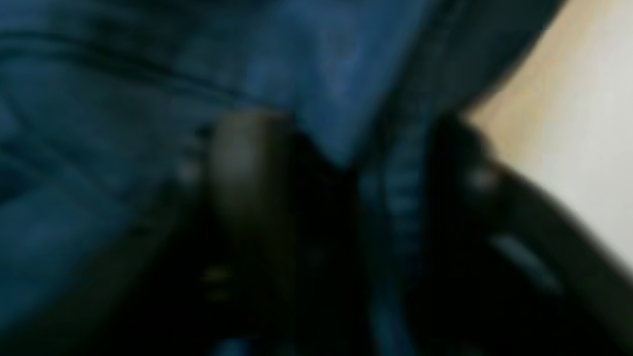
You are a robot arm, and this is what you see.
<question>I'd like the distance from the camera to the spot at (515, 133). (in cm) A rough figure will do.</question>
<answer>10</answer>
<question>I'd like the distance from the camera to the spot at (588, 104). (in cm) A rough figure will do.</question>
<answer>11</answer>
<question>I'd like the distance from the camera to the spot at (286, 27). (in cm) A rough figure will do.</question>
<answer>11</answer>
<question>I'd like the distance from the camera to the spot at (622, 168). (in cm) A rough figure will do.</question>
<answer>11</answer>
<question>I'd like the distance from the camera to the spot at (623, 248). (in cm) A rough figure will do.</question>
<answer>10</answer>
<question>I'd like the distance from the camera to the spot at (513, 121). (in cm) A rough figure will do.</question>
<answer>10</answer>
